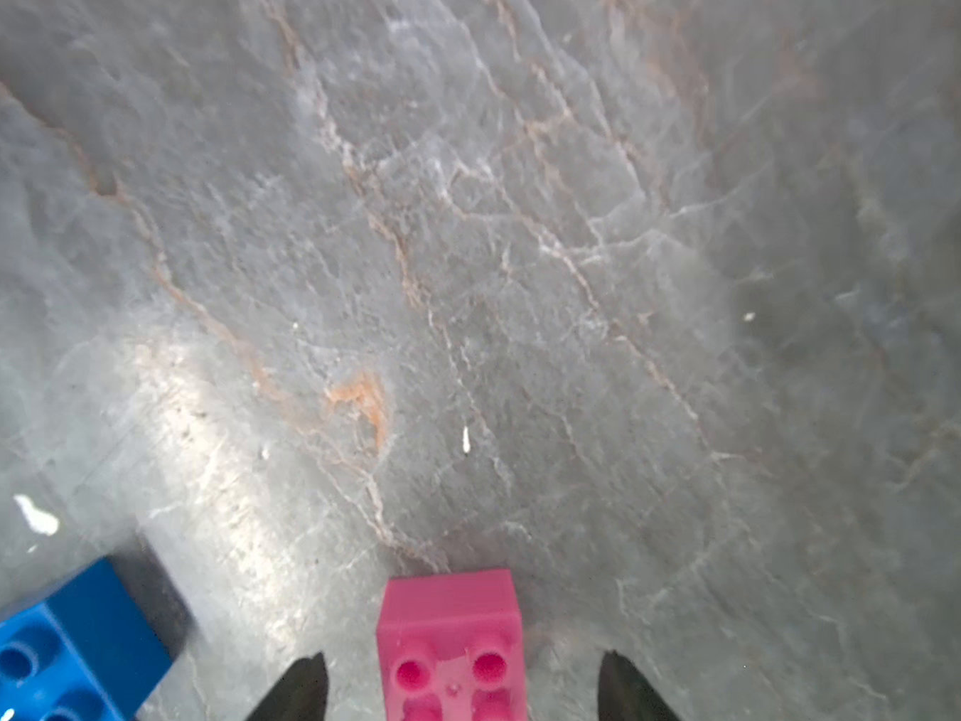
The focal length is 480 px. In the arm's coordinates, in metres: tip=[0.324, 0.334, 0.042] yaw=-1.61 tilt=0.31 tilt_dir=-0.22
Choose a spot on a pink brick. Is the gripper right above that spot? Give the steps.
Pink brick: at (450, 624)
Spot straight below the gripper: (466, 657)
Offset right in the image ≈ -0.003 m
Offset up in the image ≈ 0.005 m
Image right, in the arm's axes = (cos(yaw), sin(yaw)) = (cos(-1.61), sin(-1.61)) = (-0.039, -0.999)
Image up, in the arm's axes = (-sin(yaw), cos(yaw)) = (0.999, -0.039)
Move = offset right * image right + offset up * image up = -0.003 * (-0.039, -0.999) + 0.005 * (0.999, -0.039) = (0.005, 0.003) m
New position = tip + move = (0.324, 0.334) + (0.005, 0.003) = (0.329, 0.337) m
Length of the move = sqrt(0.005^2 + 0.003^2) = 0.006 m
Lined up (within 0.02 m)? 0.006 < 0.02, so yes
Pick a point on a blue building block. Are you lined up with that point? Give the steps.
Blue building block: at (33, 689)
Spot straight below the gripper: (466, 657)
Offset right in the image ≈ -0.093 m
Offset up in the image ≈ -0.008 m
Image right, in the arm's axes = (cos(yaw), sin(yaw)) = (cos(-1.61), sin(-1.61)) = (-0.039, -0.999)
Image up, in the arm's axes = (-sin(yaw), cos(yaw)) = (0.999, -0.039)
Move = offset right * image right + offset up * image up = -0.093 * (-0.039, -0.999) + (-0.008) * (0.999, -0.039) = (-0.004, 0.093) m
New position = tip + move = (0.324, 0.334) + (-0.004, 0.093) = (0.320, 0.427) m
Length of the move = sqrt((-0.004)^2 + 0.093^2) = 0.093 m
Lined up (within 0.02 m)? 0.093 >= 0.02, so no
